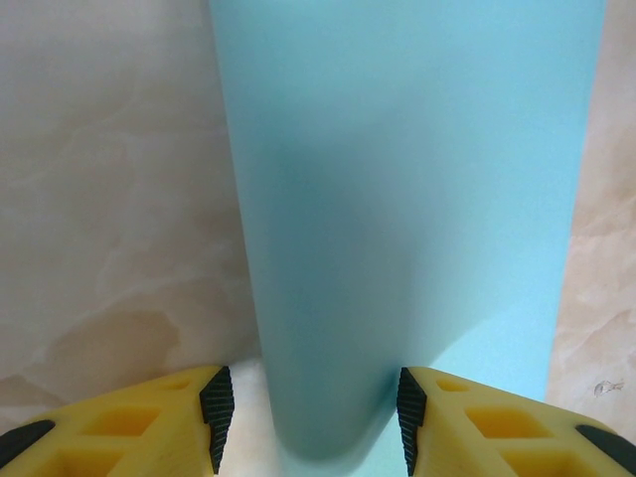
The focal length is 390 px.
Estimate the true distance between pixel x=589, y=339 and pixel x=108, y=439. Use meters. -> About 0.140 meters
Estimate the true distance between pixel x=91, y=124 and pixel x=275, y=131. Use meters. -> About 0.033 meters
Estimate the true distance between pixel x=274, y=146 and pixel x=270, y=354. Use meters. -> About 0.049 meters
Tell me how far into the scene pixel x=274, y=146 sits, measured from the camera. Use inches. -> About 3.1 inches
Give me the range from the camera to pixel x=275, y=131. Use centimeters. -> About 7.8 centimeters
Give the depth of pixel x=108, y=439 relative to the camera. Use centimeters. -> About 6.0 centimeters
